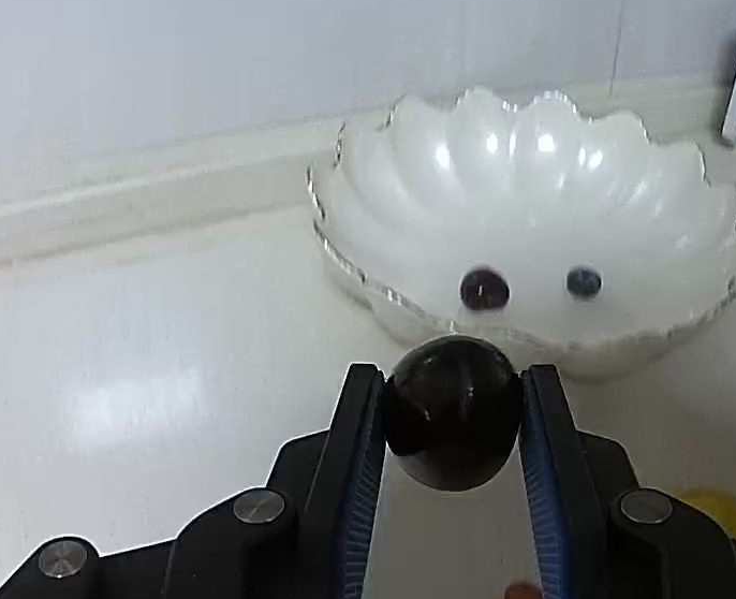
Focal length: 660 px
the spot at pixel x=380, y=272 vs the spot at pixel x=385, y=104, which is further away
the spot at pixel x=385, y=104
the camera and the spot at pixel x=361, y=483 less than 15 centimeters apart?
yes
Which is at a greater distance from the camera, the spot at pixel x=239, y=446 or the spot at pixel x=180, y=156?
the spot at pixel x=180, y=156
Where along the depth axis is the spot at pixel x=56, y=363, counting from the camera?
37.6 centimeters
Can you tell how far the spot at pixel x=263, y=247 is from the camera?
46.2 centimeters
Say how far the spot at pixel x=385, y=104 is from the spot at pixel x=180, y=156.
16.1 centimeters
